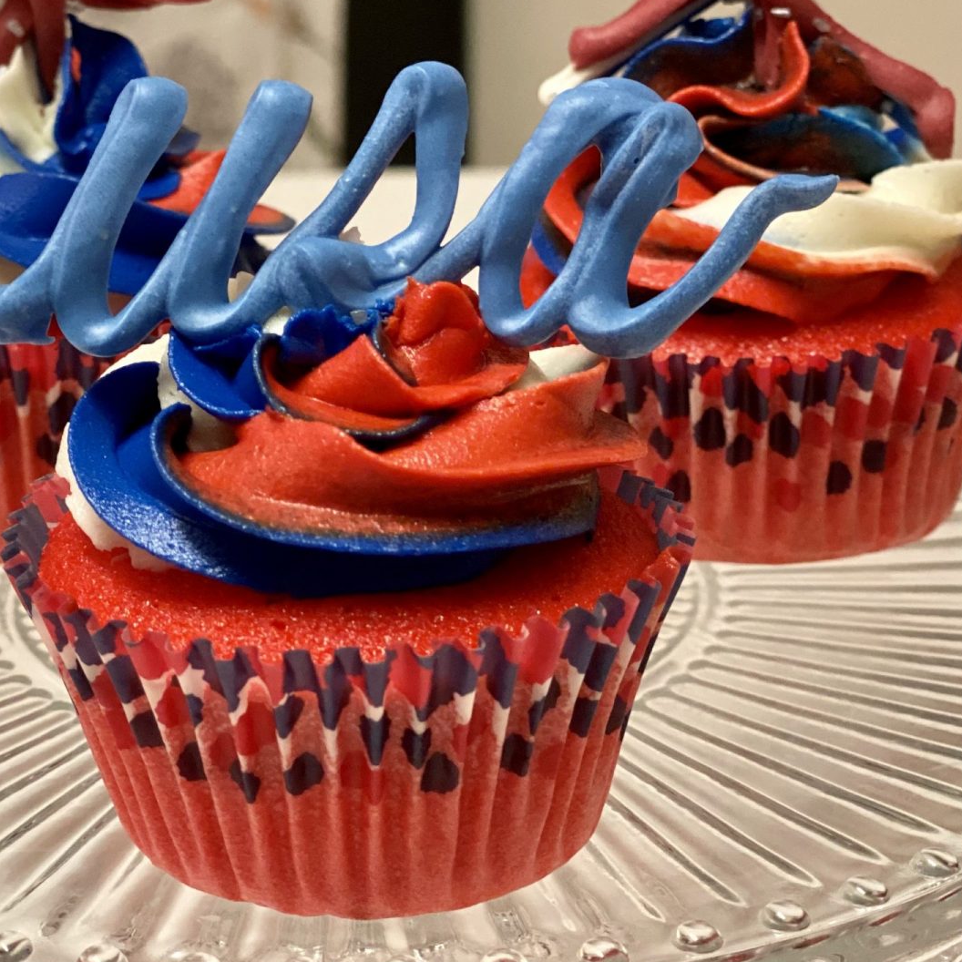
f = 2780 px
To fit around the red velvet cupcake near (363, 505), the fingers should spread six centimetres.
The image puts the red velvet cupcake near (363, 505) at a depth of twenty-eight centimetres.
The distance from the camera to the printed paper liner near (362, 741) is twenty-eight centimetres.
